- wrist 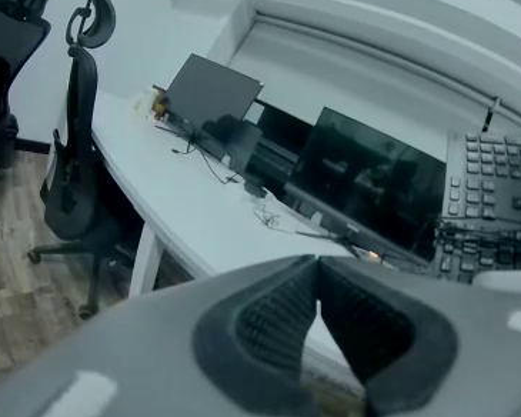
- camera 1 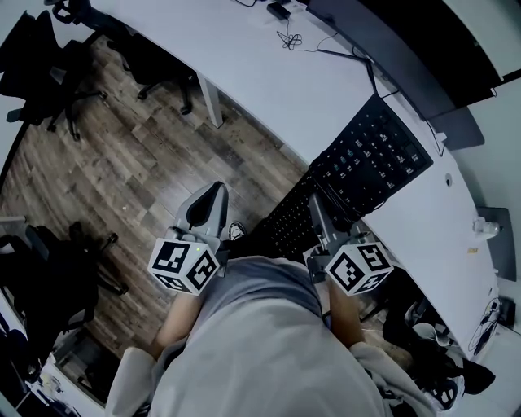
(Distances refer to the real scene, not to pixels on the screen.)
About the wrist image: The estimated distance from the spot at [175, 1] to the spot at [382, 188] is 228.5 cm.
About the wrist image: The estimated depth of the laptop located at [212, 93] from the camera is 104.2 cm.
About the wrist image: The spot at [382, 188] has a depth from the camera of 66.9 cm.
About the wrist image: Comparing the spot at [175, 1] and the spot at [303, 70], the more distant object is the spot at [175, 1].
